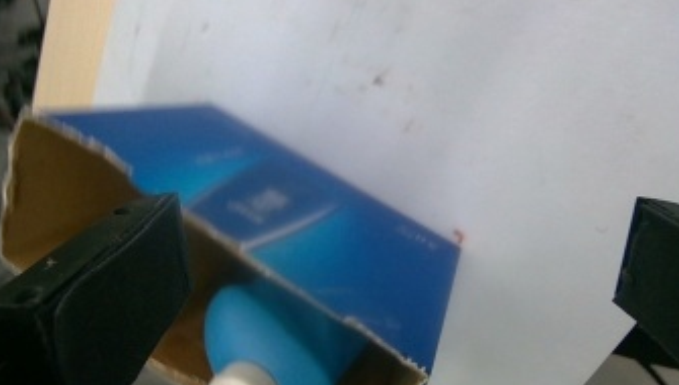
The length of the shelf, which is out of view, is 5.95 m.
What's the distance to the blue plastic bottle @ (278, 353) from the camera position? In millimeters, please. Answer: 218
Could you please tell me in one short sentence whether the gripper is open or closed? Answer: The gripper is open.
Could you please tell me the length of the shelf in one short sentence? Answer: The shelf is 5.95 m long.
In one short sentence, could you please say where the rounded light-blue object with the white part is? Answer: It is inside the open cardboard box.
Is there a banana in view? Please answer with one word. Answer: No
